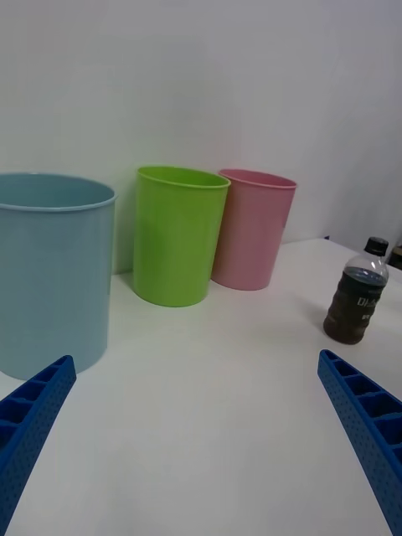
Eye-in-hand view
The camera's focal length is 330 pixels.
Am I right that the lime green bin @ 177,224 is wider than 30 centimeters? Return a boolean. False
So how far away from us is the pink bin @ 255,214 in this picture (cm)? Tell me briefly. Looks like 57.9 centimeters.
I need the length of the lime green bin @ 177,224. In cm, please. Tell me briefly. Looks like 25.1 centimeters.
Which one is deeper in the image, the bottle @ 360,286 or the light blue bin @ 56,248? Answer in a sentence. The bottle, it's more distant.
